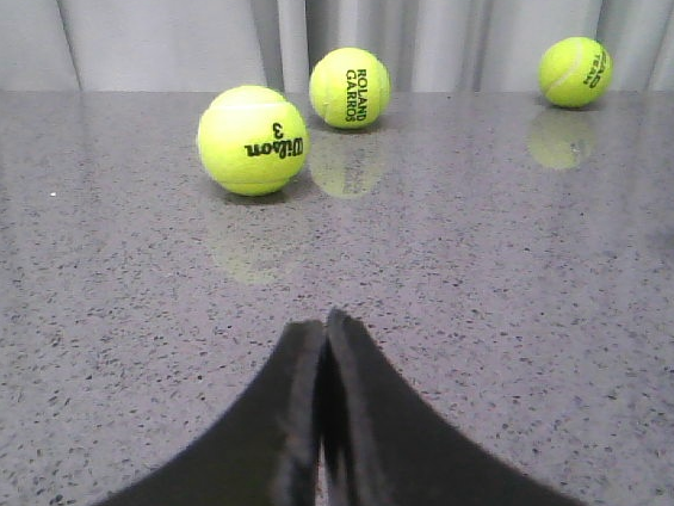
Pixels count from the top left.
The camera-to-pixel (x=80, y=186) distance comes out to 0.386 meters.
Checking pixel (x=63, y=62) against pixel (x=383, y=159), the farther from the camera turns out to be pixel (x=63, y=62).
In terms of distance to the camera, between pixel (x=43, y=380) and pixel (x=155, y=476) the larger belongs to pixel (x=43, y=380).
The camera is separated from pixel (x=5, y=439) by 0.197 meters.
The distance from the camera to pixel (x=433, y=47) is 0.616 meters.
